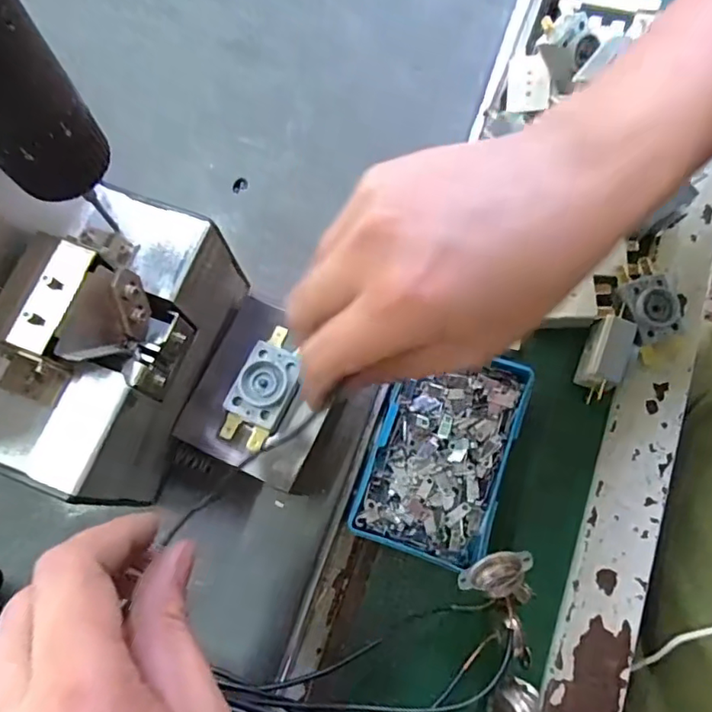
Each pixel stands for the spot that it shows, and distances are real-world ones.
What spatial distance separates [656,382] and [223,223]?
0.887 feet

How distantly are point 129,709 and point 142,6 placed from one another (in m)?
0.408

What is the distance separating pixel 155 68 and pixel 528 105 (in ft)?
0.790

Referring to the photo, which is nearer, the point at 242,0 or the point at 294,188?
the point at 294,188

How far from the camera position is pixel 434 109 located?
1.127ft

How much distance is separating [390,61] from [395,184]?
0.203 metres

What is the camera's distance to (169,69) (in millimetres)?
358

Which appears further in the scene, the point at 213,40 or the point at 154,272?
the point at 213,40

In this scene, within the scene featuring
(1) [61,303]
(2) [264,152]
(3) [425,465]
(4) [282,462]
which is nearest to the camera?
(1) [61,303]

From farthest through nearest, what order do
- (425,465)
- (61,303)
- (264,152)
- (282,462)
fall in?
1. (264,152)
2. (425,465)
3. (282,462)
4. (61,303)

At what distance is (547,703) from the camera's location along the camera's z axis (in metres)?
0.284

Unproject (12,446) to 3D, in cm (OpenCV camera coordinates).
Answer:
(-13.4, 3.5, 21.9)

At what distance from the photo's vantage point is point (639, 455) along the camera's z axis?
31.8cm

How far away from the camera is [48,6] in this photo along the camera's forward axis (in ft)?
1.213

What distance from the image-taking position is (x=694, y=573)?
11.86 inches

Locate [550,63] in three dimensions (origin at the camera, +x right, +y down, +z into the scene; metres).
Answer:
(0.119, -0.180, 0.346)

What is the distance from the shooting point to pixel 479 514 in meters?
0.303

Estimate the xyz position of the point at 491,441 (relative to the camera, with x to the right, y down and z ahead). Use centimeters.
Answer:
(7.4, 4.7, 30.9)

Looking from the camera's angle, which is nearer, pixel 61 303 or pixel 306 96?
pixel 61 303

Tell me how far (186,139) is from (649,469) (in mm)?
333

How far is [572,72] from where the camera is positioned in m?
0.344

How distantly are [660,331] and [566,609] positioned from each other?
16.0 centimetres

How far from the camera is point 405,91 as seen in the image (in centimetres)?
35.0
